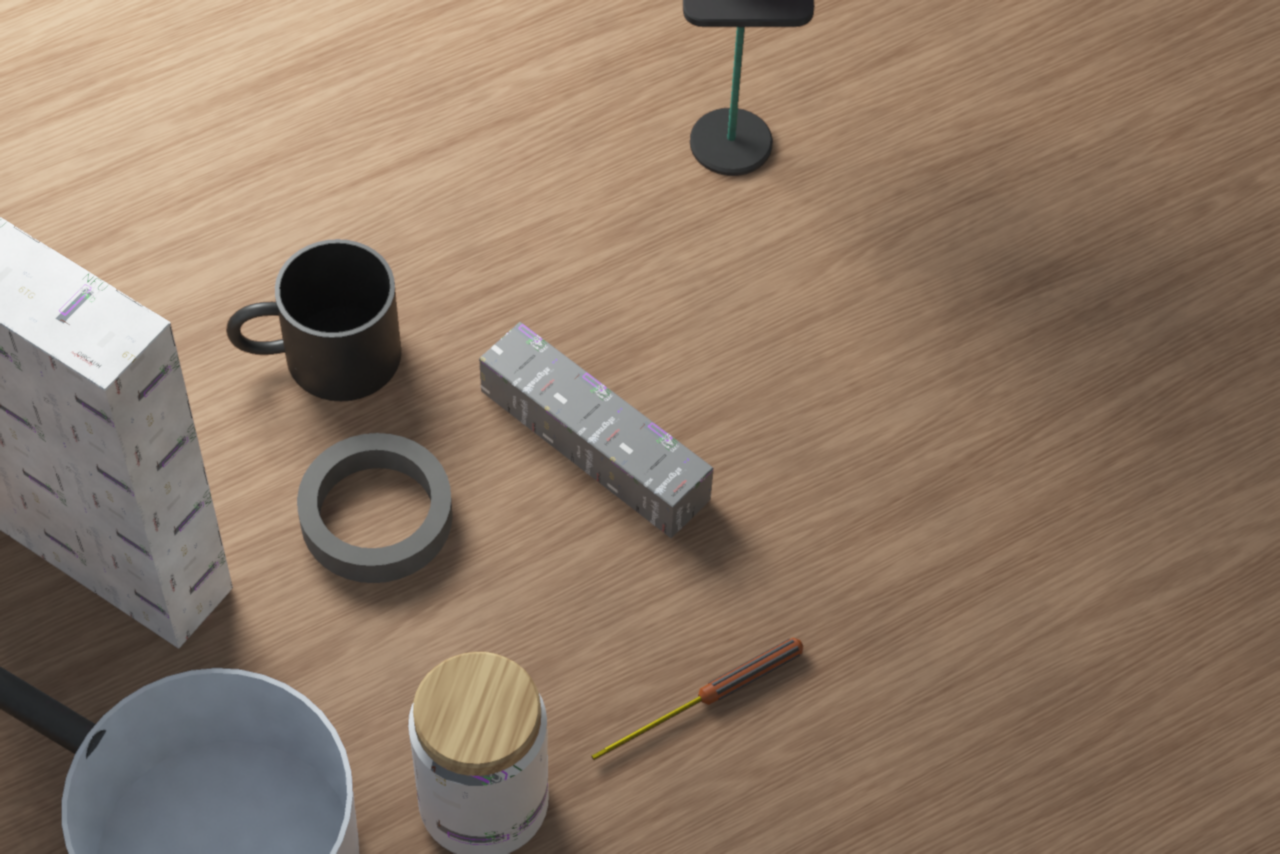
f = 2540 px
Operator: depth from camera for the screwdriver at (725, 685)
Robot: roughly 1.63 meters
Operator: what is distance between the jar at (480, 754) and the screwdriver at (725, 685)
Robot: roughly 0.22 meters
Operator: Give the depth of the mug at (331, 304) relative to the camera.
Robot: roughly 1.79 meters
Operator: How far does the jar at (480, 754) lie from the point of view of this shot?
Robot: roughly 1.47 meters
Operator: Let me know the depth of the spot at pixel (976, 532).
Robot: roughly 1.71 meters
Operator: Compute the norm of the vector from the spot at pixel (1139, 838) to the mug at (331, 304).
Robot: roughly 0.66 meters
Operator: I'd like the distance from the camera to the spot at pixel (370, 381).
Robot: roughly 1.74 meters
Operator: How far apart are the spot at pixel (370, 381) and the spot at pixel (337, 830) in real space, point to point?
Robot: roughly 0.33 meters
